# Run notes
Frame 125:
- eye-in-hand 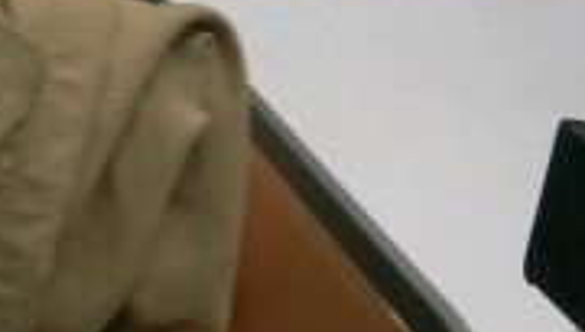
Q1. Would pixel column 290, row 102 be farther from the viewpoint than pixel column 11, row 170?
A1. yes

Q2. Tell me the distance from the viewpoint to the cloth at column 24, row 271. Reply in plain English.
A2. 4.1 inches from the camera.

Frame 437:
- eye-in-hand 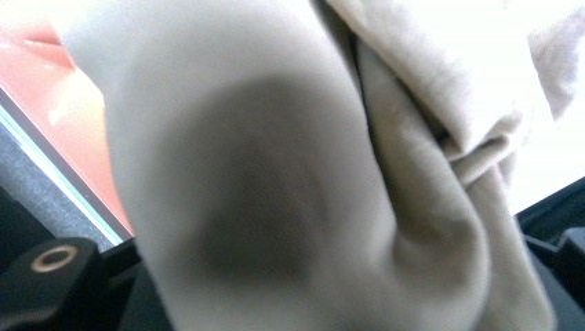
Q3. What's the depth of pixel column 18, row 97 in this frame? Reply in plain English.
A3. Close to 7.8 inches.

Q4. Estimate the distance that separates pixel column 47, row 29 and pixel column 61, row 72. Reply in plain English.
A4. They're about 1.3 inches apart.

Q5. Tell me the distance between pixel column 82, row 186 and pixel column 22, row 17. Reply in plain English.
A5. Best guess: 4.9 inches.

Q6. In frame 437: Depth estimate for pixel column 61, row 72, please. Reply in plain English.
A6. Roughly 9.6 inches from the viewpoint.

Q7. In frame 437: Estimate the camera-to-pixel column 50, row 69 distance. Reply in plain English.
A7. Roughly 9.2 inches from the viewpoint.

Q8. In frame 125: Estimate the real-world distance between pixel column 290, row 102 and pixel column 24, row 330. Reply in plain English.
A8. I'd say 11.6 inches.

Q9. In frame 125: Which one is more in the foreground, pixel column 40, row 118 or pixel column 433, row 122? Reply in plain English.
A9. Pixel column 40, row 118 is the nearer one.

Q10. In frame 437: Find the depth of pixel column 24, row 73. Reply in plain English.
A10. About 8.3 inches.

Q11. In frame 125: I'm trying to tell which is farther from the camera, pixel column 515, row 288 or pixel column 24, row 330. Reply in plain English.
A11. Pixel column 515, row 288, by depth.

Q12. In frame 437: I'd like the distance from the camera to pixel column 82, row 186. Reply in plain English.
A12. That's 8.2 inches.

